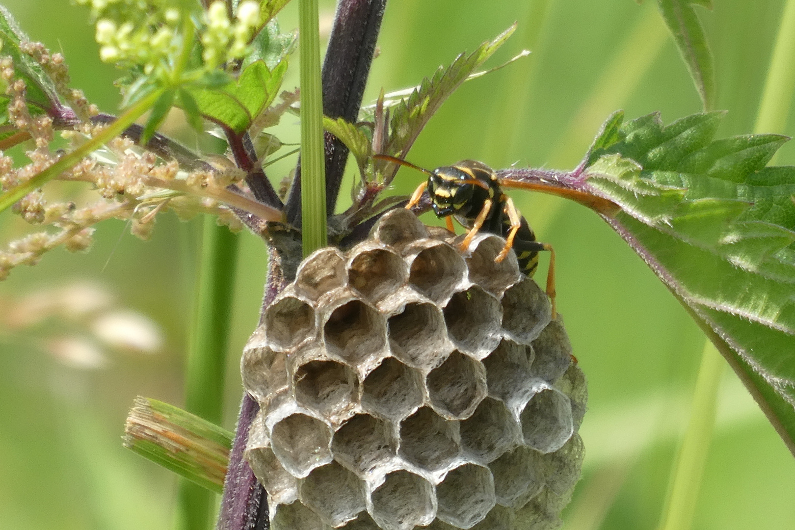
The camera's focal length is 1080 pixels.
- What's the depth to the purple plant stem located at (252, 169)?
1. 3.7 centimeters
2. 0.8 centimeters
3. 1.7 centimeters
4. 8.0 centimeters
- 4. 8.0 centimeters
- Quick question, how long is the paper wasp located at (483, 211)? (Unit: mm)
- 17 millimeters
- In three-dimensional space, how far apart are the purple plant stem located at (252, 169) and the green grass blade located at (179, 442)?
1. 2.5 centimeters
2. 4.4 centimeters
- 1. 2.5 centimeters
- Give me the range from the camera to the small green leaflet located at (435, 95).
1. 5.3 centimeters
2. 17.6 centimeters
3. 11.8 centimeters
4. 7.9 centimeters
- 4. 7.9 centimeters
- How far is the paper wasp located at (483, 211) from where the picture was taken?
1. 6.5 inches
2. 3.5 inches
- 2. 3.5 inches
